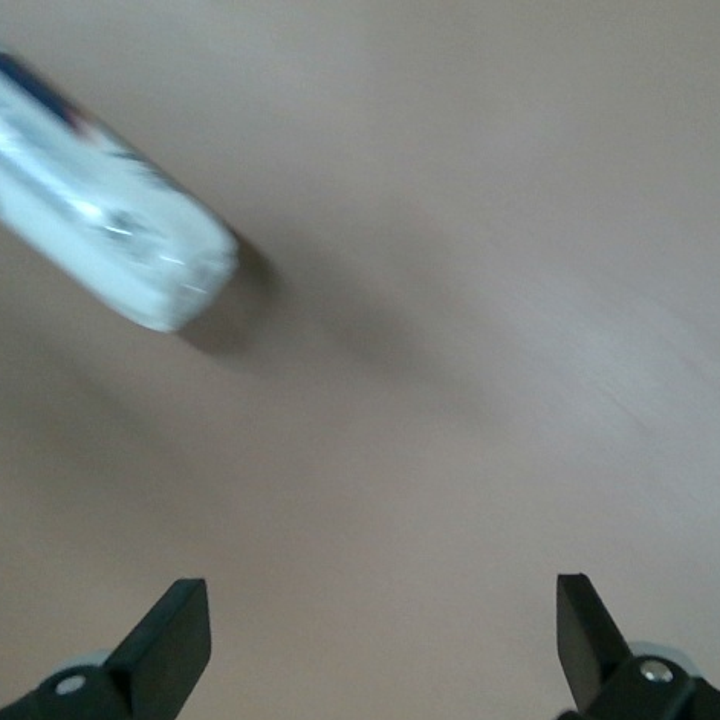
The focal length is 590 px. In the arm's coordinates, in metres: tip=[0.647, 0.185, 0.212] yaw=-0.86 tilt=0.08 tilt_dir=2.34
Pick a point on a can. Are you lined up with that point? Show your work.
Can: at (75, 199)
Spot straight below the gripper: (430, 422)
Gap right in the image ≈ -0.181 m
Gap up in the image ≈ 0.133 m
Image right, in the arm's axes = (cos(yaw), sin(yaw)) = (cos(-0.86), sin(-0.86)) = (0.652, -0.758)
Image up, in the arm's axes = (-sin(yaw), cos(yaw)) = (0.758, 0.652)
Move = gap right × image right + gap up × image up = -0.181 × (0.652, -0.758) + 0.133 × (0.758, 0.652) = (-0.017, 0.224) m
Goal = tip + move = (0.647, 0.185) + (-0.017, 0.224) = (0.630, 0.409) m
Distance to move = √((-0.017)² + 0.224²) = 0.225 m
Lined up (within 0.02 m)? 0.225 ≥ 0.02, so no
